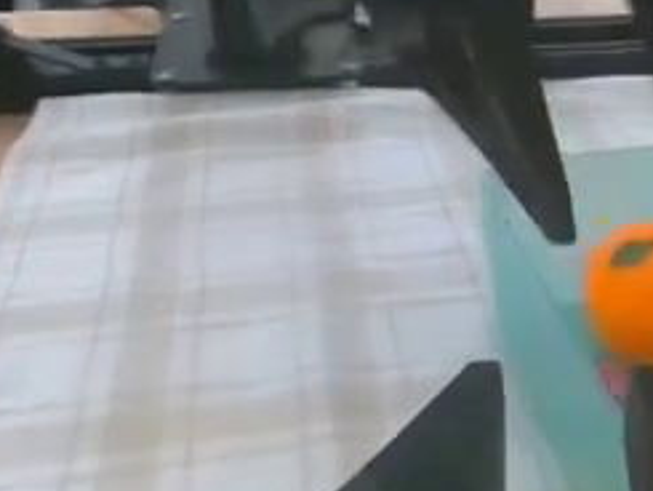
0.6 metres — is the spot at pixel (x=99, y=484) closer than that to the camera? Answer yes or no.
yes
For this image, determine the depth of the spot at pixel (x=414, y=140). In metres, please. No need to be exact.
Looks like 0.50 metres.
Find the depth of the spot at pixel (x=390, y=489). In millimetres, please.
The spot at pixel (x=390, y=489) sits about 71 millimetres away.
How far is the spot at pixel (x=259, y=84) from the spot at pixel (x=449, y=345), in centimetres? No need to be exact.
Somewhere around 26 centimetres.
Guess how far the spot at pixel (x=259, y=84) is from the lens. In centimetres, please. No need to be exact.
55 centimetres or so.
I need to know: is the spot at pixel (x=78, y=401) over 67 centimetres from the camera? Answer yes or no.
no
